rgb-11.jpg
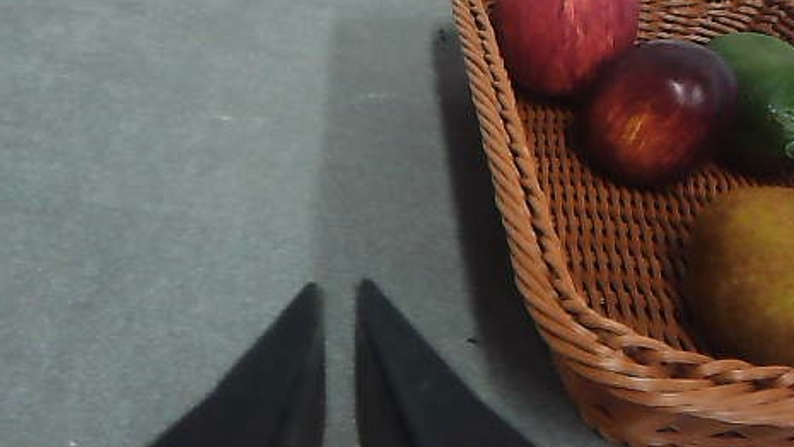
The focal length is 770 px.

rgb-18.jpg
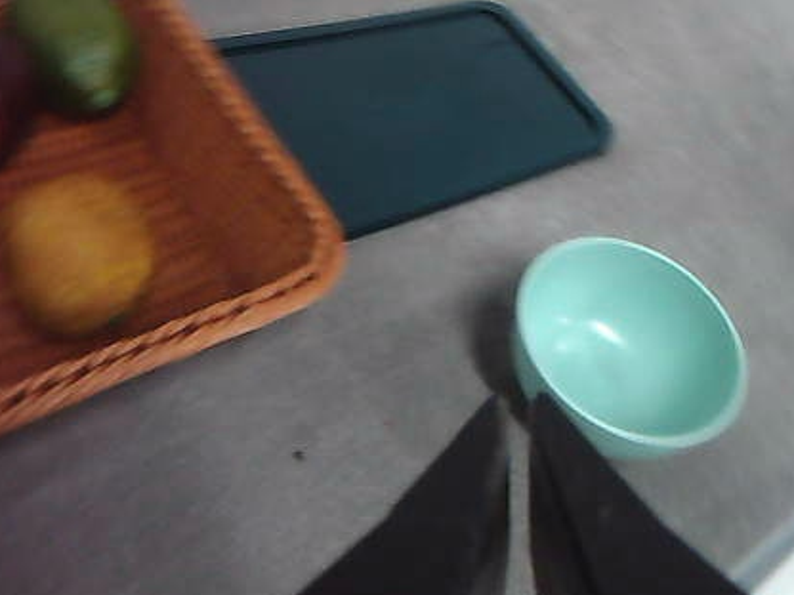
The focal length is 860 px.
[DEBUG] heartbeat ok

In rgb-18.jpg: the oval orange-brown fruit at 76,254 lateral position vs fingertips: Left 181 millimetres.
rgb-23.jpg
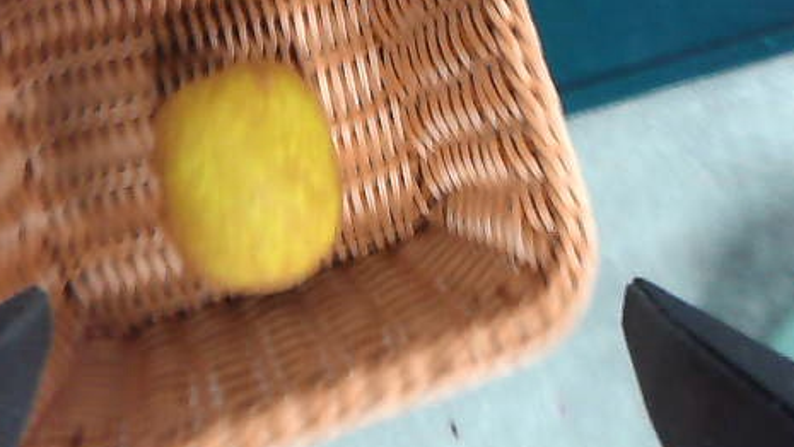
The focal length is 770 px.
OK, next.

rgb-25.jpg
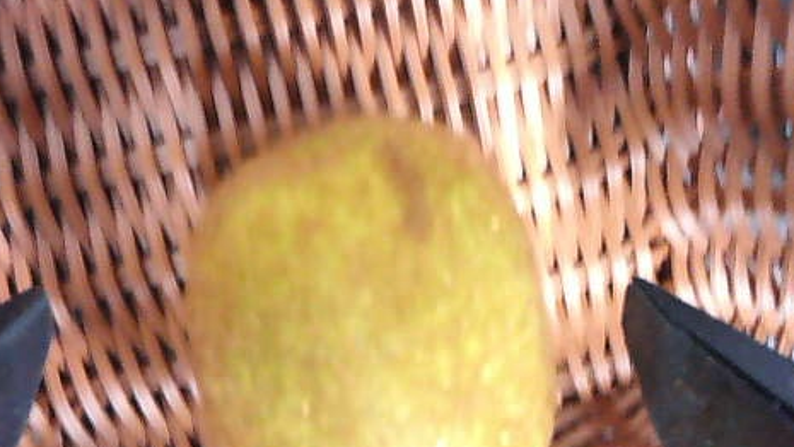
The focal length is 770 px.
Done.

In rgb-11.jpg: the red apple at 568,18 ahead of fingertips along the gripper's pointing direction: 251 millimetres.
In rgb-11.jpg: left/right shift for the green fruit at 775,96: Right 188 millimetres.
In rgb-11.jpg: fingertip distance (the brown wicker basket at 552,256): 118 millimetres.
